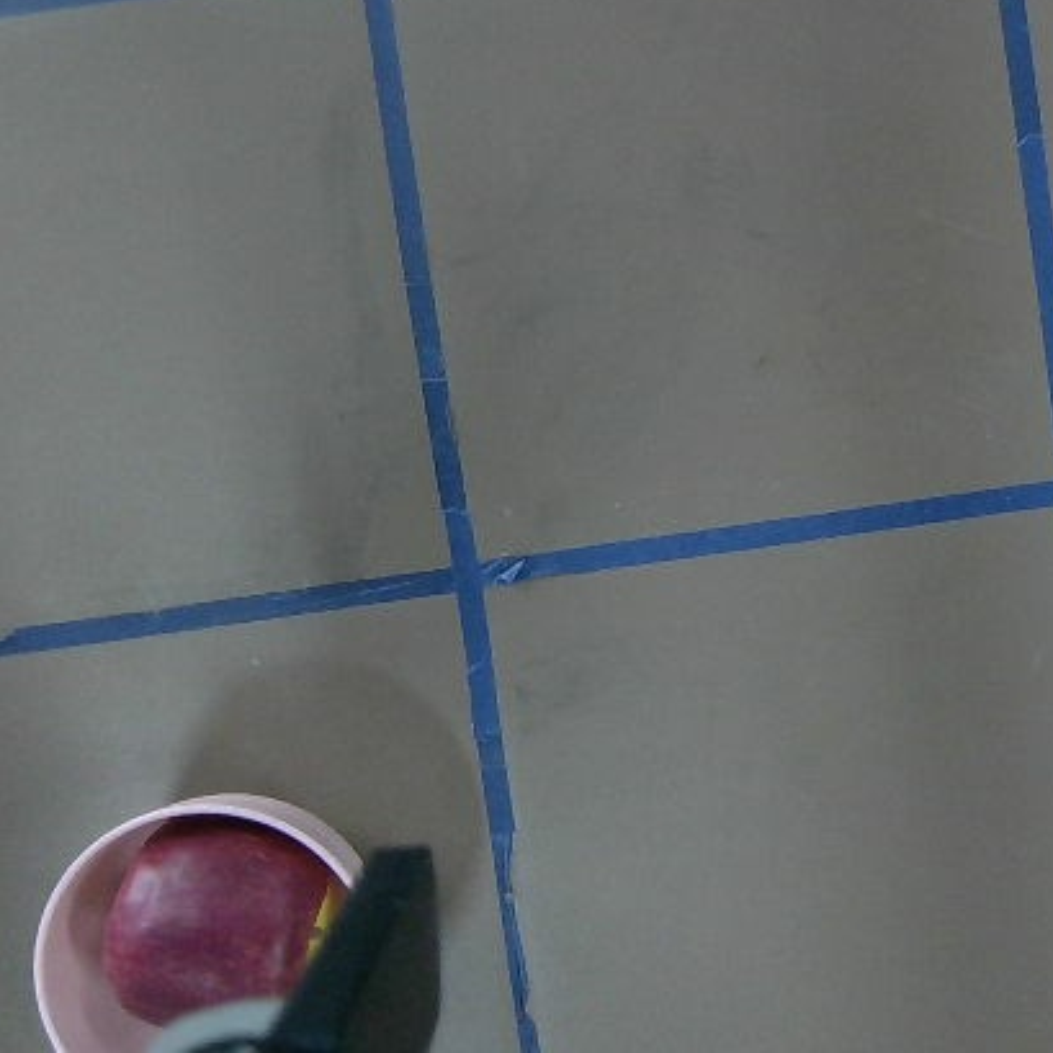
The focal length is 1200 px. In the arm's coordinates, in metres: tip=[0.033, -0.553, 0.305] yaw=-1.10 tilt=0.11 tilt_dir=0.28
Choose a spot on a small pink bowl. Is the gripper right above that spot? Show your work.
Small pink bowl: pixel (83, 1015)
Going straight down, the gripper lands at: (726, 595)
Error right in the image ≈ -0.230 m
Error up in the image ≈ -0.137 m
Image right, in the arm's axes = (cos(yaw), sin(yaw)) = (cos(-1.10), sin(-1.10)) = (0.454, -0.891)
Image up, in the arm's axes = (-sin(yaw), cos(yaw)) = (0.891, 0.454)
Move = error right × image right + error up × image up = -0.230 × (0.454, -0.891) + (-0.137) × (0.891, 0.454) = (-0.226, 0.143) m
Goal = tip + move = (0.033, -0.553) + (-0.226, 0.143) = (-0.193, -0.410) m
Distance to move = √((-0.226)² + 0.143²) = 0.267 m
Lined up (within 0.02 m)? 0.267 ≥ 0.02, so no
